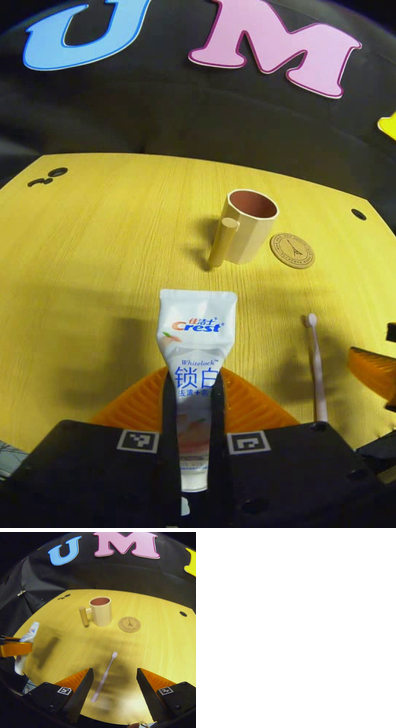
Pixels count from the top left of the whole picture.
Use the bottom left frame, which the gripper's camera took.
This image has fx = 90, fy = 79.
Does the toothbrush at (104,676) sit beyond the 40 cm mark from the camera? no
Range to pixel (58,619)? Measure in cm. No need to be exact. Maybe 44 cm.
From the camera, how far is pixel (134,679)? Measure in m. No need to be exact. 0.18 m, roughly.
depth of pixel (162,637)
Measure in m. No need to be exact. It's roughly 0.25 m from the lens.
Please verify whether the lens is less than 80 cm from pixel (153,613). yes
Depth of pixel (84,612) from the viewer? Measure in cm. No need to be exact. 28 cm, roughly.
